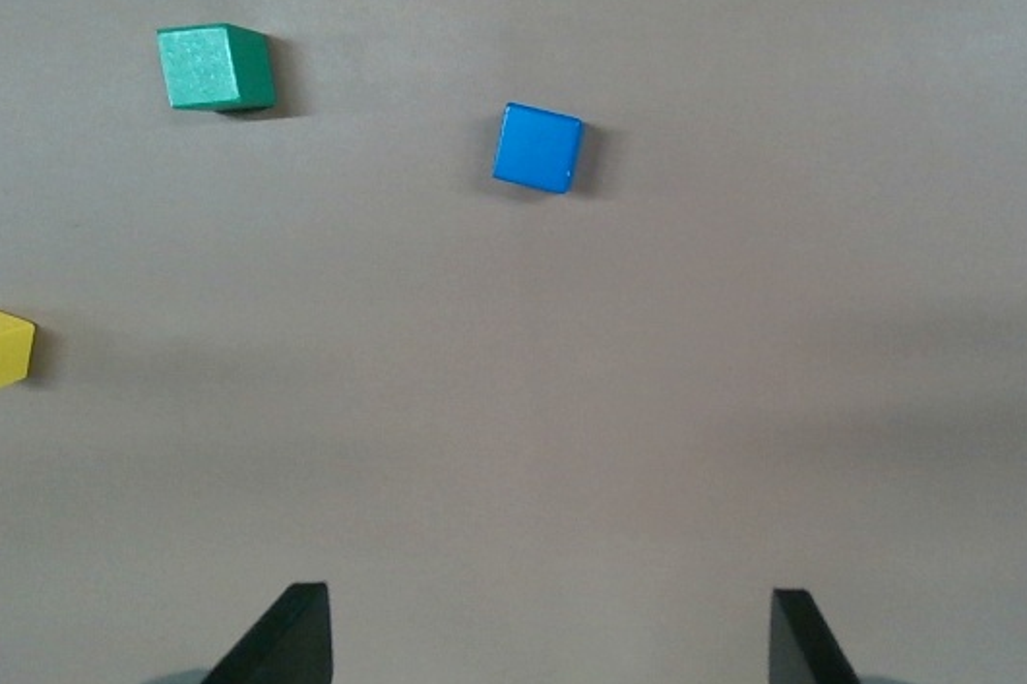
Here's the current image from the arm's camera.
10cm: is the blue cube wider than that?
nope

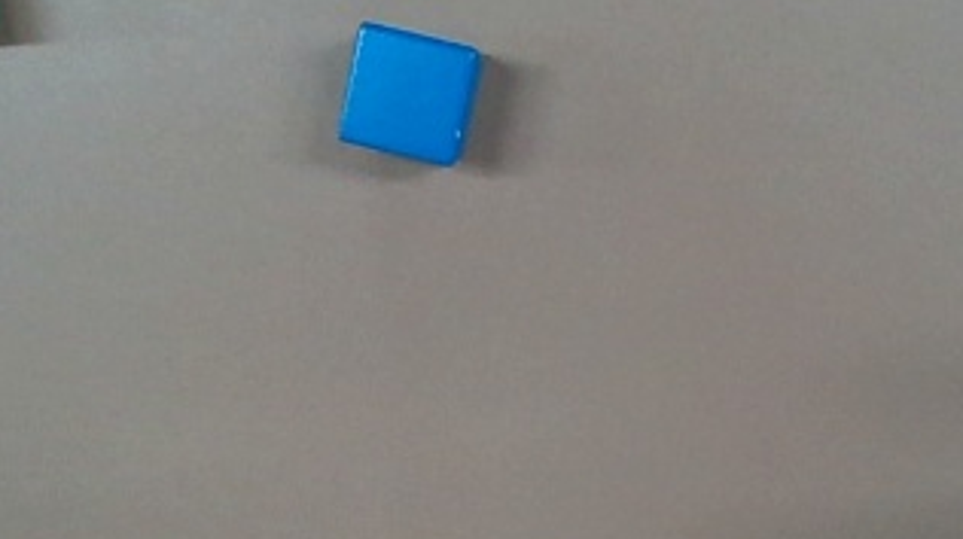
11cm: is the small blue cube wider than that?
nope

